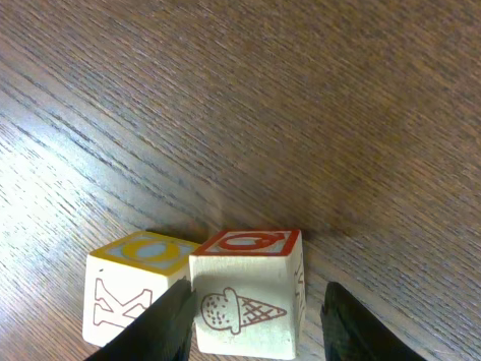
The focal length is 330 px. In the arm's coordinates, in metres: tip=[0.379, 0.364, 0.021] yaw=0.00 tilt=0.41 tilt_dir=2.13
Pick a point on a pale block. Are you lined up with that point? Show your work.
Pale block: at (135, 265)
Going straight down, the gripper lands at: (255, 297)
Offset right in the picture ≈ -0.039 m
Offset up in the picture ≈ 0.006 m
Picture right, in the arm's axes = (cos(yaw), sin(yaw)) = (cos(0.00), sin(0.00)) = (1.000, 0.000)
Picture up, in the arm's axes = (-sin(yaw), cos(yaw)) = (0.000, 1.000)
Move = offset right * picture right + offset up * picture up = -0.039 * (1.000, 0.000) + 0.006 * (0.000, 1.000) = (-0.039, 0.006) m
New position = tip + move = (0.379, 0.364) + (-0.039, 0.006) = (0.340, 0.370) m
Length of the move = sqrt((-0.039)^2 + 0.006^2) = 0.039 m
Lined up (within 0.02 m)? 0.039 >= 0.02, so no
